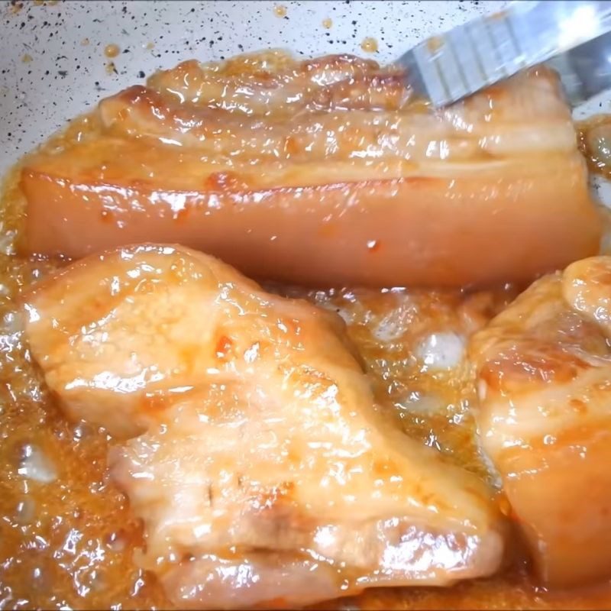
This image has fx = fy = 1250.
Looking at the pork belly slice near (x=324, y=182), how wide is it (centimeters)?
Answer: Roughly 5.7 centimetres
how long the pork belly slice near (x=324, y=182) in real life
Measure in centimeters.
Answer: Roughly 14.5 centimetres
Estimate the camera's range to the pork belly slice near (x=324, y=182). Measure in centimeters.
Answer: Roughly 31.4 centimetres
